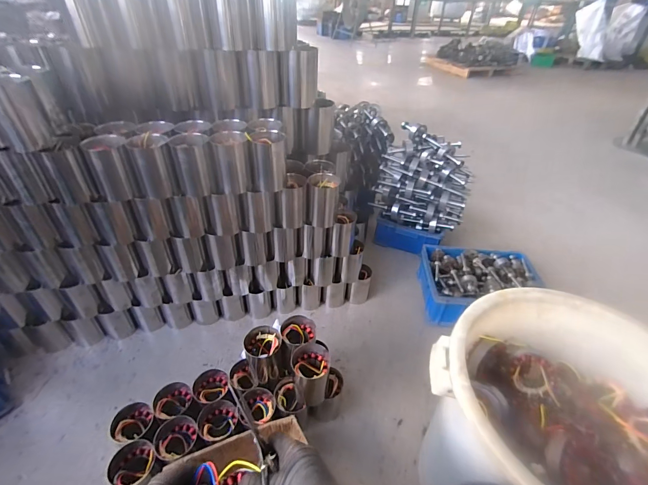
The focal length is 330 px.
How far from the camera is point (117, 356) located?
101.2 cm

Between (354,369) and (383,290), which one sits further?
(383,290)

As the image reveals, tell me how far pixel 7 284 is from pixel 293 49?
3.245 feet

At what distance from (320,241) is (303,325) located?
275 mm

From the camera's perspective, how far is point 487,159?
2157mm

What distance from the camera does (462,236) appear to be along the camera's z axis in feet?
5.363

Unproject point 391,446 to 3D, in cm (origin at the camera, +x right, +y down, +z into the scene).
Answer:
(17.3, 52.7, 84.7)

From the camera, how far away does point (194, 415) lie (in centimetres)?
76.7

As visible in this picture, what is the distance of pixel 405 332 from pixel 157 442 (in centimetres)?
79.0

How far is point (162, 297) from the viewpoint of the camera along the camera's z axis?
1016 mm

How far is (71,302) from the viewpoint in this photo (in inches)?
37.19

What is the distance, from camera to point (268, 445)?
1.530 feet

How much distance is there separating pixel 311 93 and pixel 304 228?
42.2 centimetres

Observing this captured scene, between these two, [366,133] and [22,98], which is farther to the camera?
[366,133]

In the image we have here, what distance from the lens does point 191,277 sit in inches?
39.05

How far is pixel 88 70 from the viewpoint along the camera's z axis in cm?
85.8

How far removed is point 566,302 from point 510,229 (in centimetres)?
114.5

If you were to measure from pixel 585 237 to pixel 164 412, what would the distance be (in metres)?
1.829

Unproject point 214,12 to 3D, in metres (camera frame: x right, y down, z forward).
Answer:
(-0.277, -0.581, 0.829)

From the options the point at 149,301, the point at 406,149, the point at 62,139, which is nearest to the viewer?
the point at 62,139

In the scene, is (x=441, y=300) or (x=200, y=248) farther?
(x=441, y=300)

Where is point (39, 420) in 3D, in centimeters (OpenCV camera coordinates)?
(-72.7, 45.6, 84.1)

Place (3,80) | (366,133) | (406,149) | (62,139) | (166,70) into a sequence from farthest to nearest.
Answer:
(366,133), (406,149), (166,70), (62,139), (3,80)
